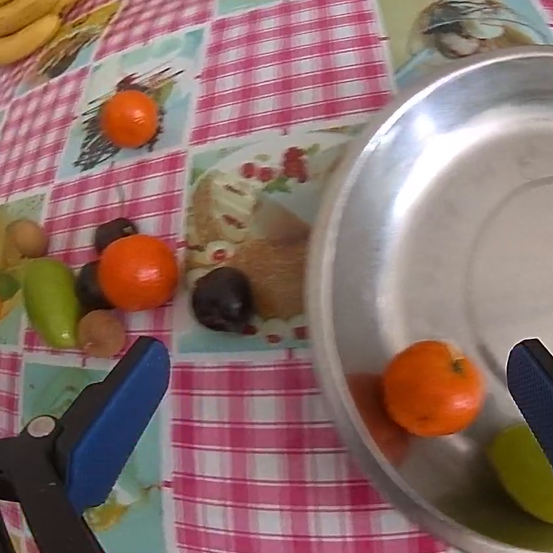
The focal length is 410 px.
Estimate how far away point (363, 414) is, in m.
0.130
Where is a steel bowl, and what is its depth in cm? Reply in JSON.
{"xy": [550, 193], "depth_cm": 18.1}
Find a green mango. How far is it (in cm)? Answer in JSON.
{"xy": [49, 286], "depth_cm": 17.7}
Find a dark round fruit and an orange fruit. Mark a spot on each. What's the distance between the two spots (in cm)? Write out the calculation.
Dark round fruit: at (222, 298), depth ≈ 16.6 cm
Orange fruit: at (432, 388), depth ≈ 12.9 cm
Offset in the image plane ≈ 8.5 cm
Depth offset = 16.6 − 12.9 = 3.7 cm
Straight-line distance = √(offset in the image plane² + depth offset²) = √(8.5² + 3.7²) = 9.3 cm
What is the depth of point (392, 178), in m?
0.183
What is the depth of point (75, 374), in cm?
18.5
